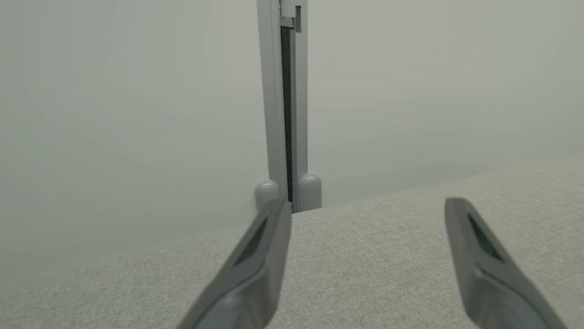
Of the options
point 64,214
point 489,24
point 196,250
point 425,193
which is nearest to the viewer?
point 196,250

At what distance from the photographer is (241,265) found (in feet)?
0.269

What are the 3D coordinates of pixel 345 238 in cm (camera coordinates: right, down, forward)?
(4.1, 5.7, 29.8)

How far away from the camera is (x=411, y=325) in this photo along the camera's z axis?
0.205m

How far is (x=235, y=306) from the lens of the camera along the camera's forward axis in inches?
2.87

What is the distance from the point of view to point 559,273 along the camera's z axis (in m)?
0.228

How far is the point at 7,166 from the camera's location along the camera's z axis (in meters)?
0.560

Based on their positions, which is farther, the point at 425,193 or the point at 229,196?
the point at 229,196

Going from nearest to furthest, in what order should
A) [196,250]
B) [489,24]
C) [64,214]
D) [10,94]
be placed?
[196,250] → [10,94] → [64,214] → [489,24]

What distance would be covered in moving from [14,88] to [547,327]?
1.985ft

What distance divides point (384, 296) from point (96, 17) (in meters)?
0.477

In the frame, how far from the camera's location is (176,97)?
1.904ft

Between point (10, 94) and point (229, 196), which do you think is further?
point (229, 196)

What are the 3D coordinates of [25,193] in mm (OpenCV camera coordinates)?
(-341, 38, 580)

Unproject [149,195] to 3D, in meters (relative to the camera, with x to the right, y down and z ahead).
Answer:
(-0.205, 0.047, 0.628)

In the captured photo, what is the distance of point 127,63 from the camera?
54.7cm

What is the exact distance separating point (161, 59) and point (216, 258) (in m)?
0.347

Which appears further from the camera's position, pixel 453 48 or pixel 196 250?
pixel 453 48

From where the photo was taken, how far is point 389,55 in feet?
2.084

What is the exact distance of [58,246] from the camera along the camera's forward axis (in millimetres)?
622

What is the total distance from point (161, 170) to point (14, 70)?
20.1 centimetres

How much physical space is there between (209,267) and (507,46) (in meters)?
0.686

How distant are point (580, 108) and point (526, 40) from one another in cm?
28.3
